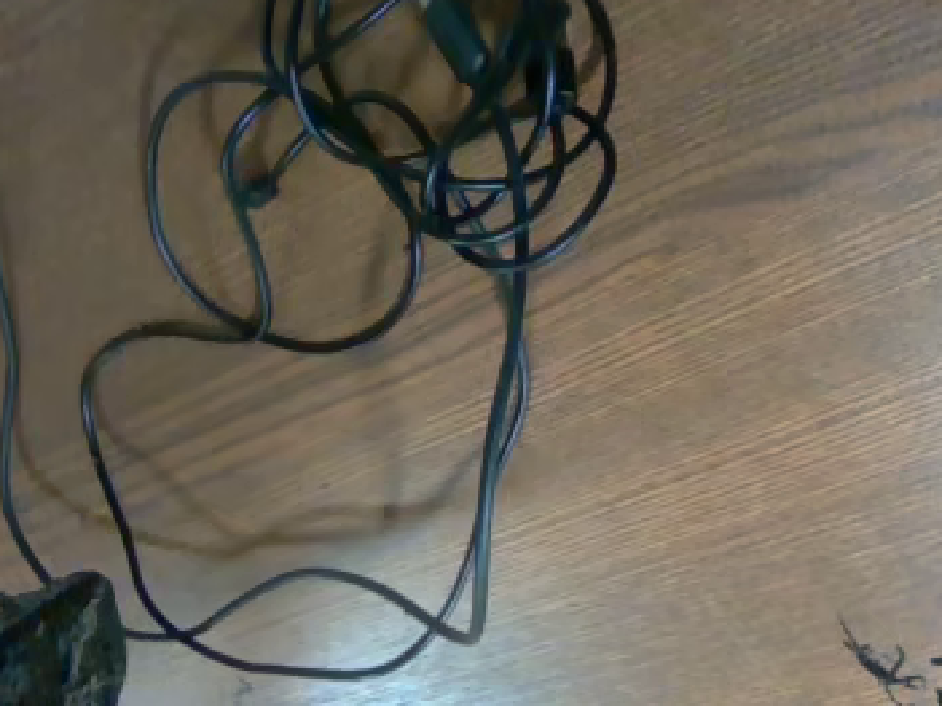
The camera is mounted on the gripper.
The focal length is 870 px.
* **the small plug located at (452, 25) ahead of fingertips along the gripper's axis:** 0.208 m
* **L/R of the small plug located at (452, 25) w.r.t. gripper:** left
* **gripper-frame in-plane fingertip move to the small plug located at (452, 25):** 0.031 m to the left and 0.039 m up
